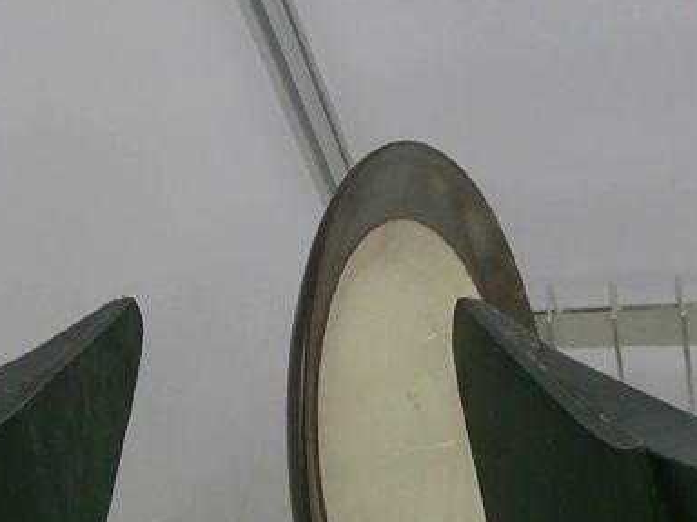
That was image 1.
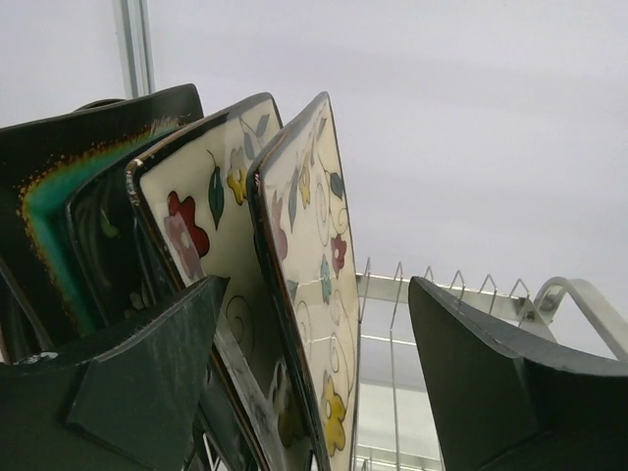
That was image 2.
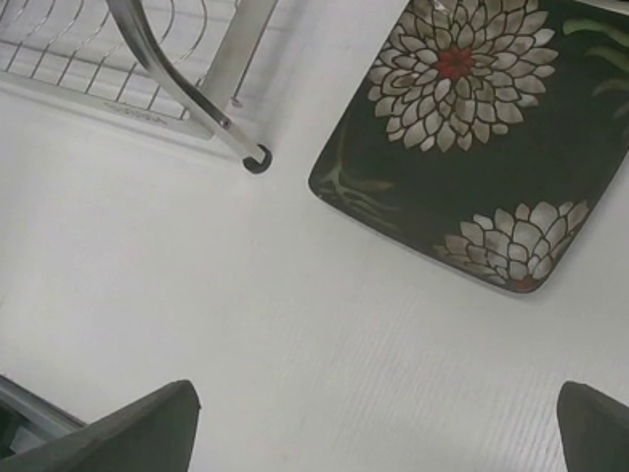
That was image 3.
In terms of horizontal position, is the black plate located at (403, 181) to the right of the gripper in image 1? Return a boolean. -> True
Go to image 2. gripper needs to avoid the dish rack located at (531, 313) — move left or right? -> Left.
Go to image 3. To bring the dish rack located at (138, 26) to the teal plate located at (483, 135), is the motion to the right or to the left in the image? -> Right.
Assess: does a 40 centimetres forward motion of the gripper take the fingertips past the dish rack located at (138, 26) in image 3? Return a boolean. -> True
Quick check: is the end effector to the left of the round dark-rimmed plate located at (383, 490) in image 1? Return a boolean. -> True
